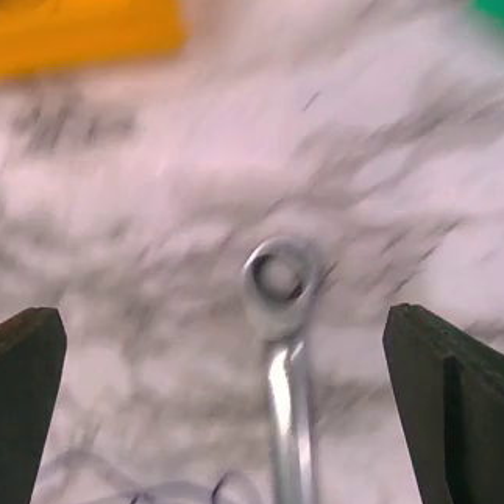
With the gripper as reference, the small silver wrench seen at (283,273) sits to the right.
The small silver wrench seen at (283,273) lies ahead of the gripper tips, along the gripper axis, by 3.3 inches.
